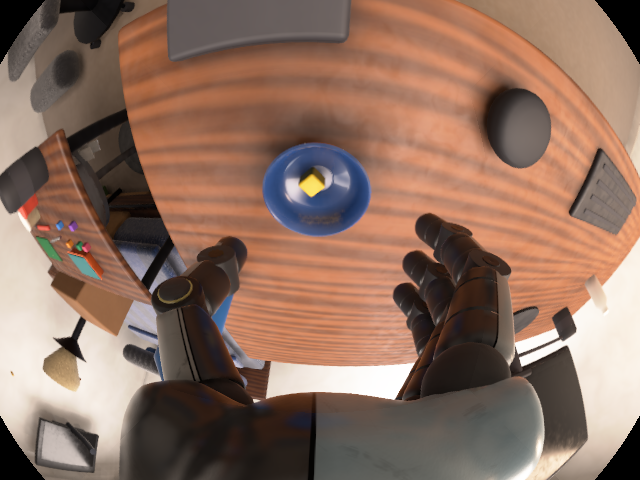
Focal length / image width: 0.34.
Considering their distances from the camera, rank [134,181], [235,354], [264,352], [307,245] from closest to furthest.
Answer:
[307,245], [264,352], [134,181], [235,354]

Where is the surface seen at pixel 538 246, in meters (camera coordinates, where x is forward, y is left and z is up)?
(0.304, -0.467, -0.014)

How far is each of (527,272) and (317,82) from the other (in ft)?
1.934

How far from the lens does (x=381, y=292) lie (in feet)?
1.334

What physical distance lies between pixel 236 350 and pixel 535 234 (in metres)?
2.072

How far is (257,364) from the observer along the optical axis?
2005mm

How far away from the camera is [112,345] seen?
5.184 ft

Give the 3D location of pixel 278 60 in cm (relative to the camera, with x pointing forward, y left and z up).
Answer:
(16.1, 4.0, 17.4)

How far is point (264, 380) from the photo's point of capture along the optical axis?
6.910 ft

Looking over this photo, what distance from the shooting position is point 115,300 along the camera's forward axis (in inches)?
34.43

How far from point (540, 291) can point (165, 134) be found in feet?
3.156

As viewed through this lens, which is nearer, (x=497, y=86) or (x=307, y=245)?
(x=497, y=86)

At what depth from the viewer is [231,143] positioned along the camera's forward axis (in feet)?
0.730

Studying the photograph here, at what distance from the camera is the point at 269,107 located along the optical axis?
0.195 metres

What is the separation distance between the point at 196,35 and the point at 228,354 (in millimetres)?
251

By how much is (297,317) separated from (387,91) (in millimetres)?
470

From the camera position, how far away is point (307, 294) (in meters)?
0.420

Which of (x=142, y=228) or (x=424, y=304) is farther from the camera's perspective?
(x=142, y=228)

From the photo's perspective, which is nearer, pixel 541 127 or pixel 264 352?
pixel 541 127

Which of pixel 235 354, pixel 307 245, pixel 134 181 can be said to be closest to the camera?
pixel 307 245

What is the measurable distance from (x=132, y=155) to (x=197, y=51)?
1295mm

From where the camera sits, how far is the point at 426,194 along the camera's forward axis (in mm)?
257

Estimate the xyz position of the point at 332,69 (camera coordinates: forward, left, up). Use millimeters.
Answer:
(167, -12, 164)
